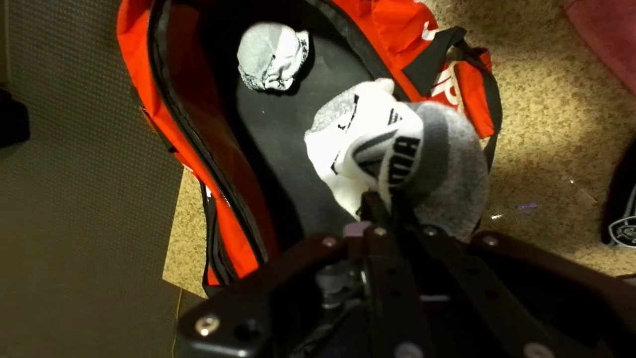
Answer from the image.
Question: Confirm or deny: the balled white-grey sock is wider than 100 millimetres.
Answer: no

